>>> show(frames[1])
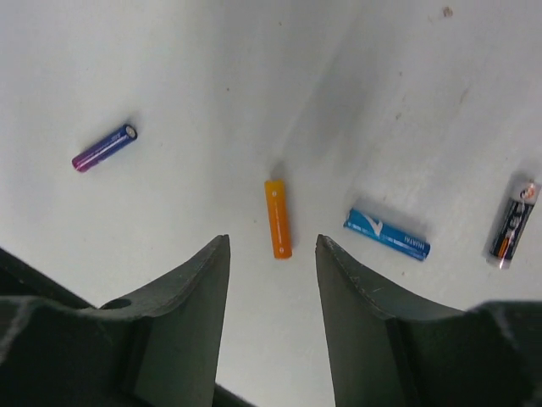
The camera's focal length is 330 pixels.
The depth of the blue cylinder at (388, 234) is 0.164 metres.
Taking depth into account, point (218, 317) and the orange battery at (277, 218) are 0.067 metres apart.
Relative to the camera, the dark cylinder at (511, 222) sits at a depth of 0.150 metres.
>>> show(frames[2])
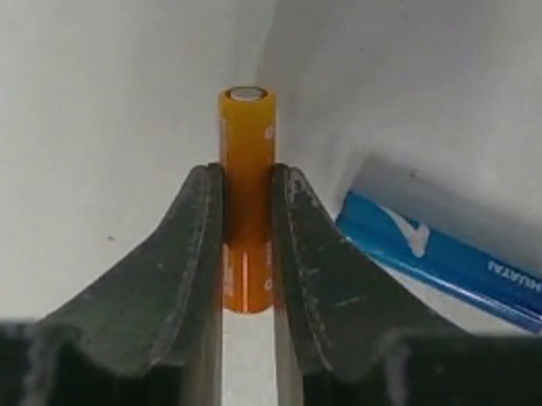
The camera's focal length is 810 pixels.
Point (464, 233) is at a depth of 0.159 metres.
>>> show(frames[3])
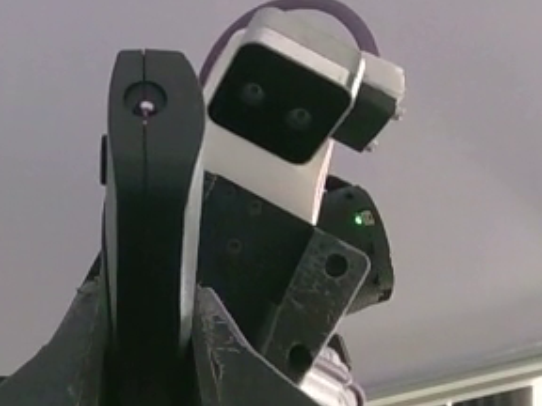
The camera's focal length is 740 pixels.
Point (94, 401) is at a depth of 0.088 metres.
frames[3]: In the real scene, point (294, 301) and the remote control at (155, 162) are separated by 0.154 metres, point to point.
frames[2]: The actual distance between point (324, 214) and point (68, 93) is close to 0.076 metres.
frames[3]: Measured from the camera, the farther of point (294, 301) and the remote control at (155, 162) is point (294, 301).
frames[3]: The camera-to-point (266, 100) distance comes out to 0.251 metres.
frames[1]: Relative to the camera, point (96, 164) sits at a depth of 0.195 metres.
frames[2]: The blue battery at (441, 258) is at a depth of 0.157 metres.
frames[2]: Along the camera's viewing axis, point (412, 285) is 0.164 metres out.
